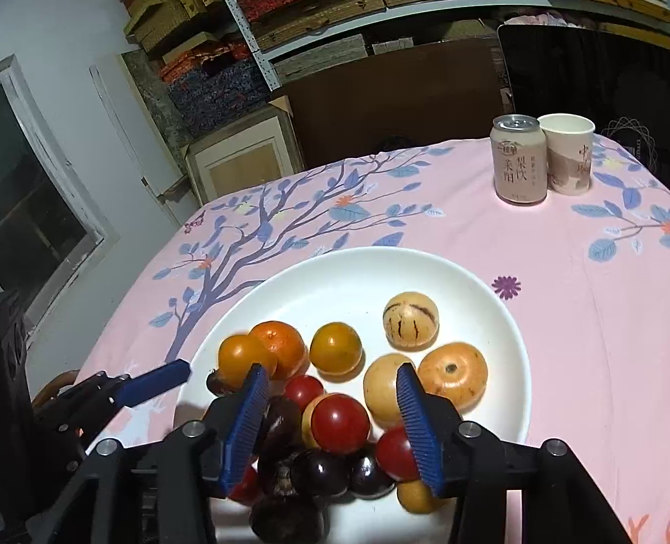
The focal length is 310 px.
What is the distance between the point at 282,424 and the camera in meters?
0.155

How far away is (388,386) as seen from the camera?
16.3 cm

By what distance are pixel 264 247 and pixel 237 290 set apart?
0.085 m

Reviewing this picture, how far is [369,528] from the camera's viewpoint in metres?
0.130

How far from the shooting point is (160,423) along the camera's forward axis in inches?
9.83

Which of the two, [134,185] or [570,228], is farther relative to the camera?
[134,185]

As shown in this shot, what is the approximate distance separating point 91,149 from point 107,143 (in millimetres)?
91

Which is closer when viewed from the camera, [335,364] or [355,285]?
[335,364]

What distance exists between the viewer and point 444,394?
157 millimetres

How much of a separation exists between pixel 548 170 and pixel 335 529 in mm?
408

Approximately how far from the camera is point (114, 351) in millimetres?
360

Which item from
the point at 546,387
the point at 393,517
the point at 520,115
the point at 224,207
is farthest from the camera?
the point at 224,207

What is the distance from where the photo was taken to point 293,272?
0.289 metres

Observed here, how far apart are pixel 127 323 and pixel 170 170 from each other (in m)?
1.298

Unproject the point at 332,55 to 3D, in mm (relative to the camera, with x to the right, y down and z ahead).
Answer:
(-10, -876, 1022)

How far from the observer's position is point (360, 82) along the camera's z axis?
3.374 feet

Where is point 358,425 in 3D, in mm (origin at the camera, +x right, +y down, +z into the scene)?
(11, 72, 132)

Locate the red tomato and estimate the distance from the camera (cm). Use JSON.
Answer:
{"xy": [340, 423], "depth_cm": 13.1}
